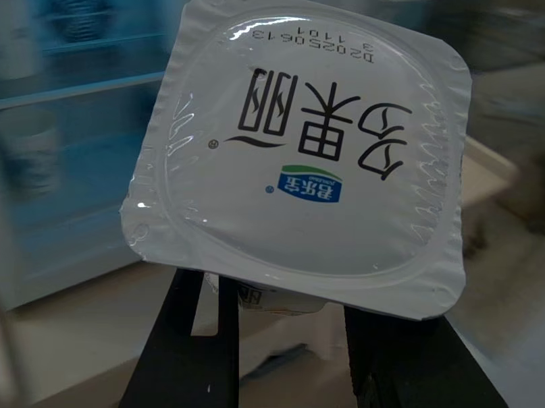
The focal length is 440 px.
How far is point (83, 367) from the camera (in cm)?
45.1
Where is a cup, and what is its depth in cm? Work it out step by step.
Position in the image: (23, 125)
Endpoints: (5, 158), (60, 140)
Size in the image = sqrt((60 - 5)**2 + (158 - 140)**2) = 58 px
Real size ~ 6.4 cm
Distance = focal length * real size / size in the image = 440 * 6.4 / 58 = 48.6 cm
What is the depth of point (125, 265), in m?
0.528
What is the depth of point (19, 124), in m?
0.494
